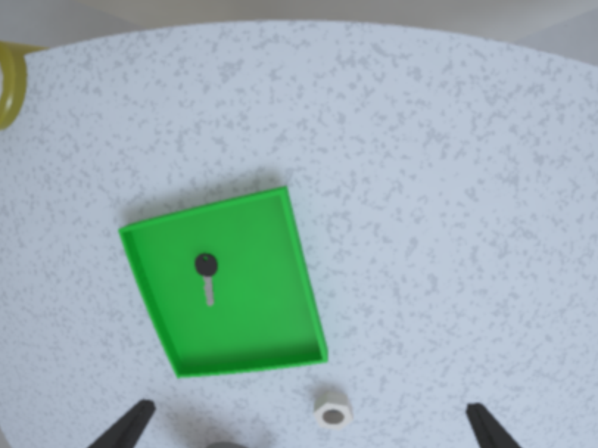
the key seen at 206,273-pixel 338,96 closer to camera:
pixel 338,96
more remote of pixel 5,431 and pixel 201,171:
pixel 5,431
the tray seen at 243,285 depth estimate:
30.0 cm
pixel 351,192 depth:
27.4 cm
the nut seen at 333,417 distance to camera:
32.2 cm
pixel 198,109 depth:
27.1 cm
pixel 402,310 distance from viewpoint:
29.3 cm
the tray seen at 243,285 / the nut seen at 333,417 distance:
15.2 cm
